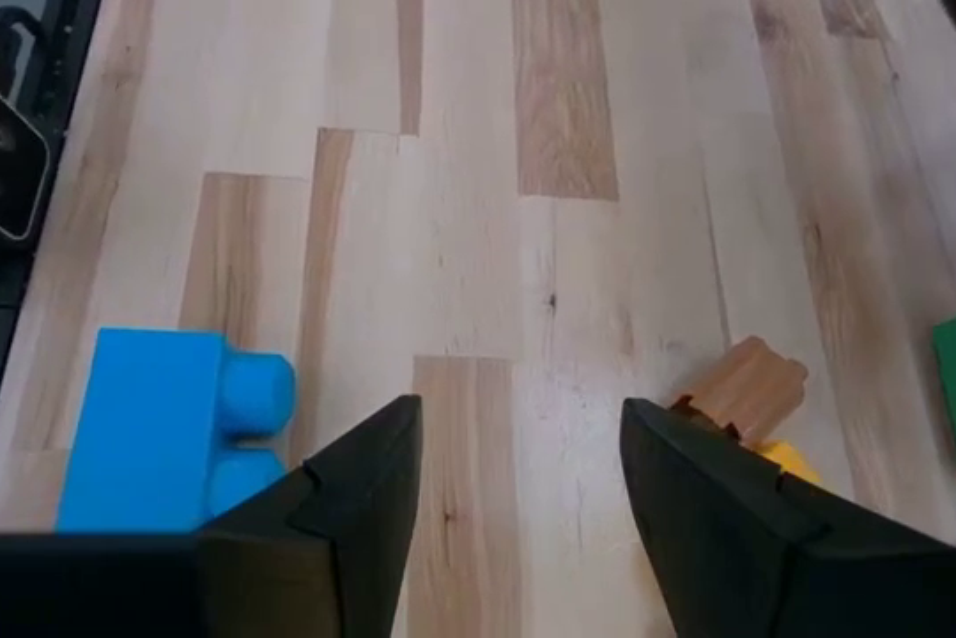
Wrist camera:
* **the chunky blue plastic block at pixel (188, 392) distance to camera:** 7in.
* **the brown block at pixel (746, 392) horizontal side vs hand:** Right.
* **lateral gap from the jaws to the chunky blue plastic block at pixel (188, 392):** 4in left.
* **remaining fingertip advance to the brown block at pixel (746, 392):** 3in.
